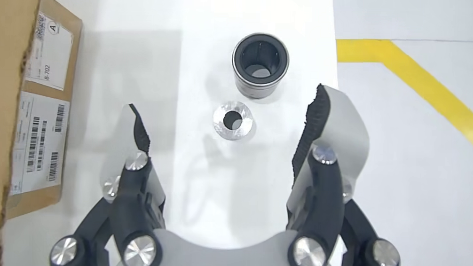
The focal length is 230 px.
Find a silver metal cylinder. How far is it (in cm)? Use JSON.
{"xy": [260, 58], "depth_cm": 24.5}
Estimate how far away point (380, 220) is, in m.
0.764
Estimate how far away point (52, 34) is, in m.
0.243
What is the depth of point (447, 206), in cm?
74.6
